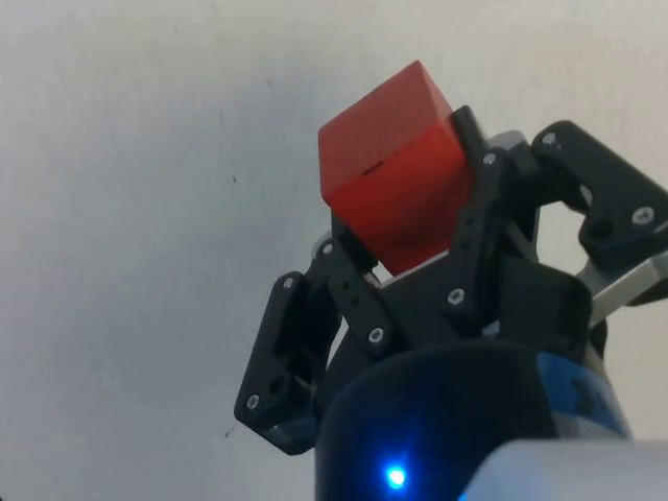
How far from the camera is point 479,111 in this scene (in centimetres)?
39.7

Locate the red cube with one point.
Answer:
(392, 161)

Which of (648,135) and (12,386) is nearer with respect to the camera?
(648,135)

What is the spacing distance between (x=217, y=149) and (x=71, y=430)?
0.30 m

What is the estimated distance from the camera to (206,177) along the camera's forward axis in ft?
1.37

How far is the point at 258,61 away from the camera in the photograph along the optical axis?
375mm

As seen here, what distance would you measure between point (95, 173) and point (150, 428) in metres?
0.24

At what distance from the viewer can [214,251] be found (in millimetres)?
449

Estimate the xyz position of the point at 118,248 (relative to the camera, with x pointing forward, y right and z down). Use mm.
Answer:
(446, -152, -9)

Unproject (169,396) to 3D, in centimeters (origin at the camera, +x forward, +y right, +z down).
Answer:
(52.8, -13.8, 11.1)

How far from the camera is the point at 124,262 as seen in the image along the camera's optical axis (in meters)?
0.45

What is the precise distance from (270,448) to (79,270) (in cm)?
23.3

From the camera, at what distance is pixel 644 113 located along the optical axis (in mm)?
403

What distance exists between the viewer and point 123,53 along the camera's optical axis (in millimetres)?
371

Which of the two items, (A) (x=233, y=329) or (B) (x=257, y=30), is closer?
(B) (x=257, y=30)

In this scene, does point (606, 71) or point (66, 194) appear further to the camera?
point (66, 194)

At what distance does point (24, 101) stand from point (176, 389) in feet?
0.83

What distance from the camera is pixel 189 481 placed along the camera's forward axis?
59.1 centimetres
